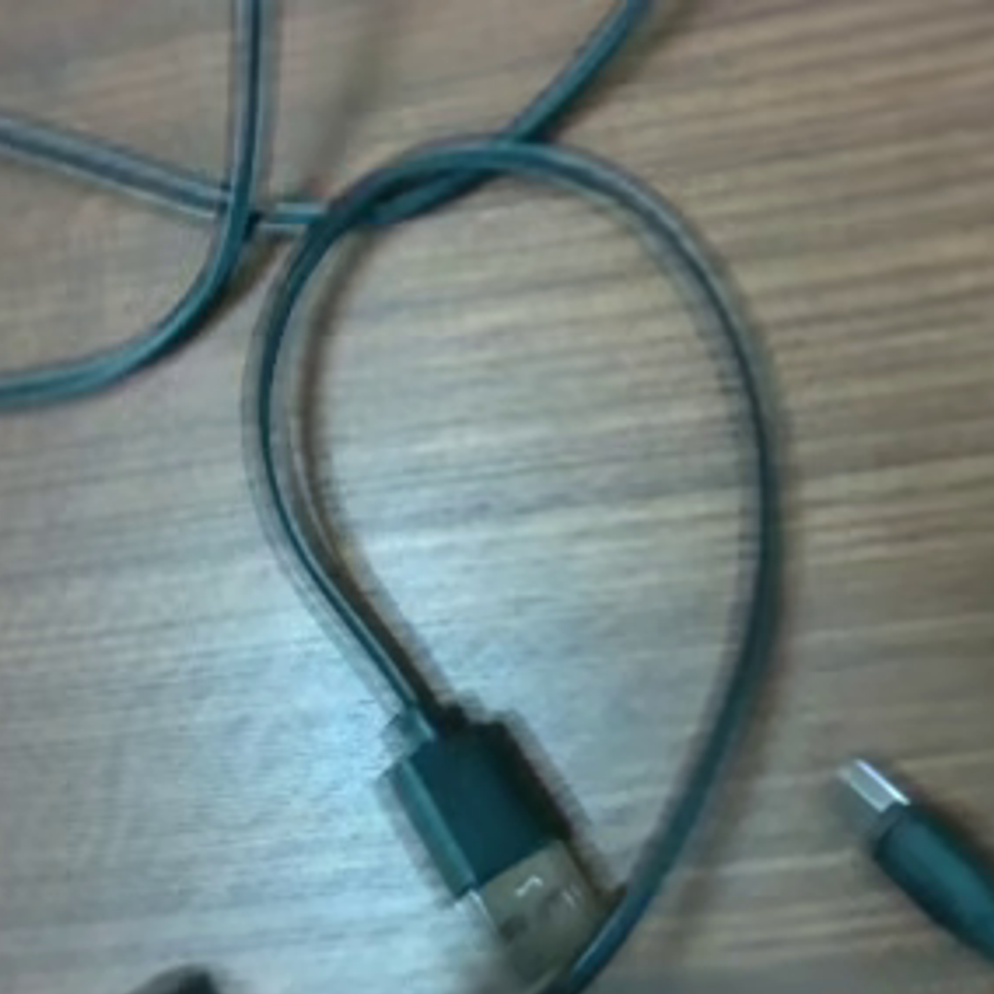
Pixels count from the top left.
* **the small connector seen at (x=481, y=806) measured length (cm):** 3.4
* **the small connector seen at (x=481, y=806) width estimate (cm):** 1.6
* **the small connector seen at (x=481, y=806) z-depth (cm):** 13.0
